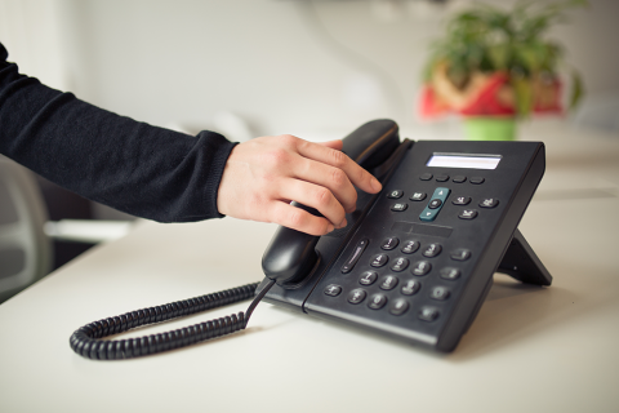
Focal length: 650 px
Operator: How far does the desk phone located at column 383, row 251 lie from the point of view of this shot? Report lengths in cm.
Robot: 53.5 centimetres
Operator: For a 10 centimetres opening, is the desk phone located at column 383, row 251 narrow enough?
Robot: no
